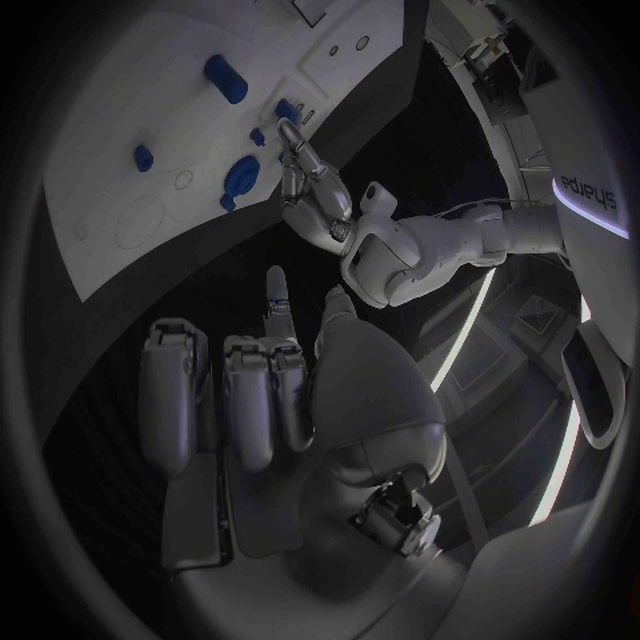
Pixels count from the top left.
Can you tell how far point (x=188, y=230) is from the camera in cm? About 22 centimeters.
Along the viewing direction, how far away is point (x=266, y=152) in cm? About 23 centimeters.
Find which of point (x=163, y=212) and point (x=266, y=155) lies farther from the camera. Point (x=266, y=155).
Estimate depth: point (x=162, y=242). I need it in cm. About 18 centimeters.
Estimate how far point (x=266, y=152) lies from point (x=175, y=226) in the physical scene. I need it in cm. About 16 centimeters.
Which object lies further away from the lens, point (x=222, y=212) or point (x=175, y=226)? Point (x=222, y=212).
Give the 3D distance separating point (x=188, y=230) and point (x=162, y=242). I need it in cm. About 5 centimeters.
